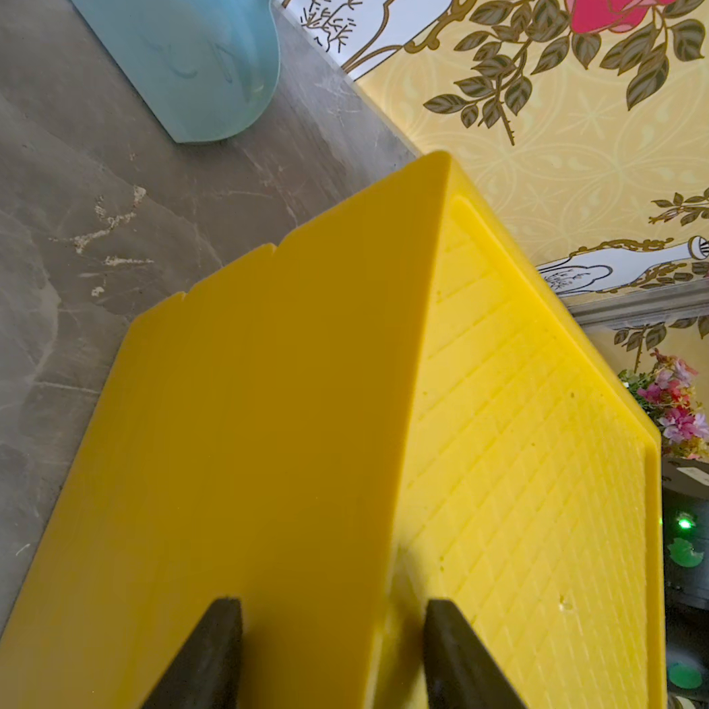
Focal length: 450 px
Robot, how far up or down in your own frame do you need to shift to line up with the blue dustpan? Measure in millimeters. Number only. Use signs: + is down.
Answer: -143
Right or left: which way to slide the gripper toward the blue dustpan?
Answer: left
